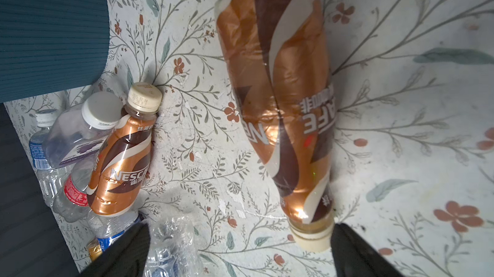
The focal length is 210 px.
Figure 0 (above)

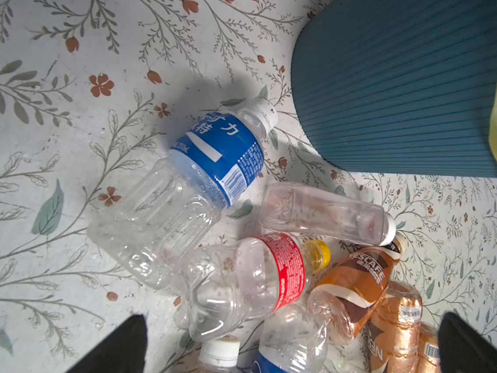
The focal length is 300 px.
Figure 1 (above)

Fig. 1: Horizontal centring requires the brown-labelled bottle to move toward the left.
